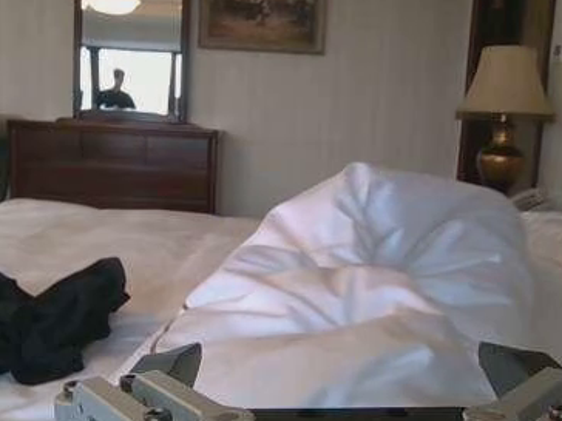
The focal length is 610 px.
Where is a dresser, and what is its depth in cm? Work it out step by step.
Location: (113, 162)
Edge pixels: (11, 158), (216, 170)
Span in pixels = √((216 − 11)² + (170 − 158)²) = 205 px
Real span ≈ 113.9 cm
Depth = focal length × real span ÷ span in pixels = 610 × 113.9 ÷ 205 = 338.9 cm
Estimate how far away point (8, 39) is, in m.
3.740
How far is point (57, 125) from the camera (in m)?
3.372
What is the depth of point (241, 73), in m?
3.882
